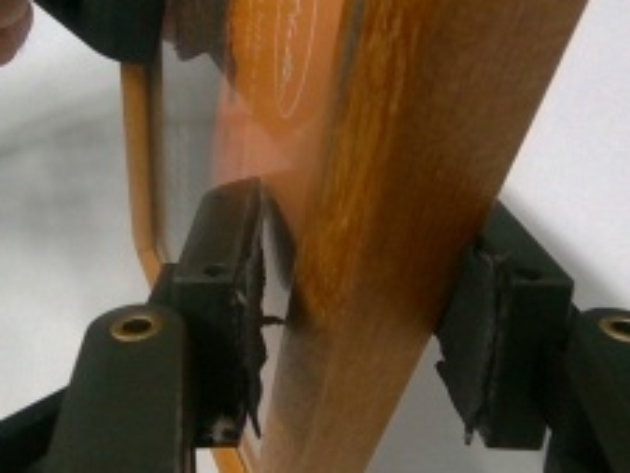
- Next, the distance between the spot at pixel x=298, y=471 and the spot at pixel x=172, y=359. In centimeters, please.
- I get 5.0 centimeters.
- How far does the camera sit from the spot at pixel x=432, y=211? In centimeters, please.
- Maybe 7.3 centimeters.
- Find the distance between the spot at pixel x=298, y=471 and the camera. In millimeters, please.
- Somewhere near 104 millimeters.
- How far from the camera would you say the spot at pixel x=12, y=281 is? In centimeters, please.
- It's 25.3 centimeters away.
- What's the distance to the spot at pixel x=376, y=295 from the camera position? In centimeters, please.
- Maybe 7.9 centimeters.
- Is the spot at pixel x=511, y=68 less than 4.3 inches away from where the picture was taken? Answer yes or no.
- Yes
